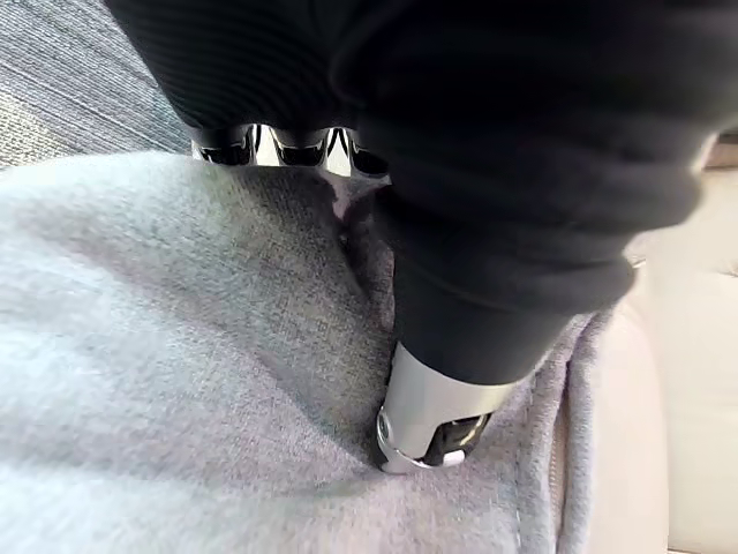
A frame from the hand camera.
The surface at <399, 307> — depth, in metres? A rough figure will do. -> Around 0.08 metres.
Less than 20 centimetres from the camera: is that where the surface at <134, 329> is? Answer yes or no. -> Yes.
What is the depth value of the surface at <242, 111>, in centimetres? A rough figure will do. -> Around 8 centimetres.
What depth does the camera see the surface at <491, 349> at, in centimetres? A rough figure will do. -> Around 7 centimetres.
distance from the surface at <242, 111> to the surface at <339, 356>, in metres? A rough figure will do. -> Around 0.06 metres.
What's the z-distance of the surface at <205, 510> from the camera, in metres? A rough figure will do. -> Around 0.08 metres.
